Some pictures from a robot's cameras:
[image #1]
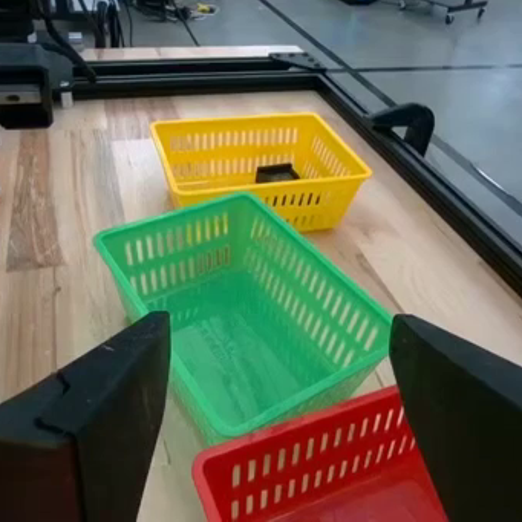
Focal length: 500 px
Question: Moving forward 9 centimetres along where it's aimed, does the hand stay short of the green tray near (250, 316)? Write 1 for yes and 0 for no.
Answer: 1

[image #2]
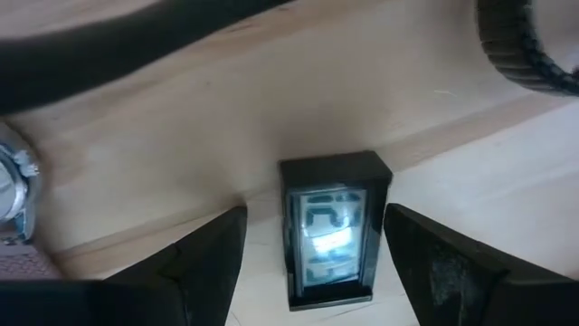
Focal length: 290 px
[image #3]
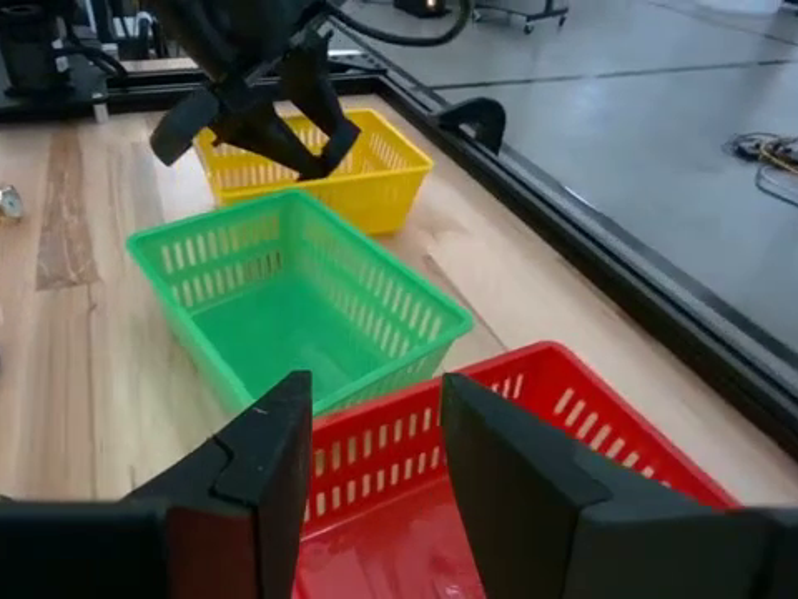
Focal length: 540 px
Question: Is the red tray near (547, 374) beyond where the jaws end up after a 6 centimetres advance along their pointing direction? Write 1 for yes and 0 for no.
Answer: 1

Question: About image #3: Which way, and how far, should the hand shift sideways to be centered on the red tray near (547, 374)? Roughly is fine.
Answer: Right by 9 centimetres

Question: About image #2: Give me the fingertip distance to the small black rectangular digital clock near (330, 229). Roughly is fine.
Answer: About 1 centimetre

